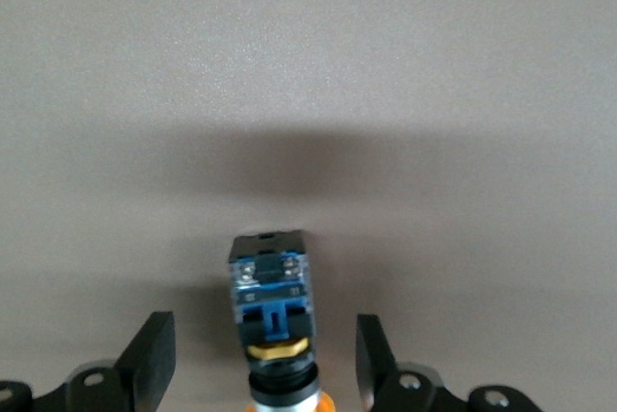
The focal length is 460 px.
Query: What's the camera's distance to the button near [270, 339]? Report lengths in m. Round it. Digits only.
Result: 0.17
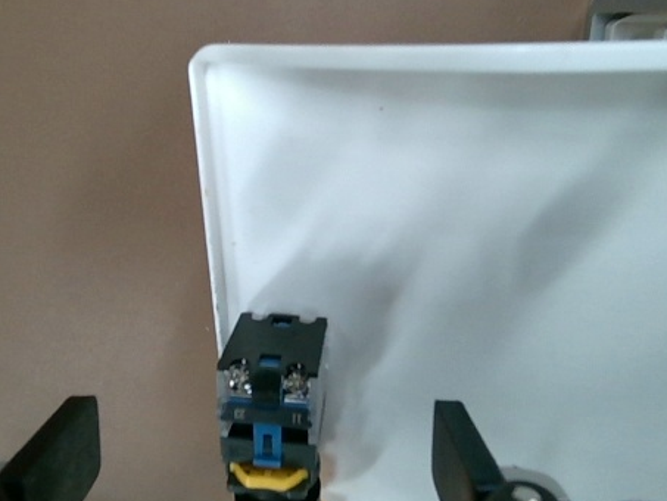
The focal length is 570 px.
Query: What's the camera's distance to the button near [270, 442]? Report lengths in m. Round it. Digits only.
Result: 0.18
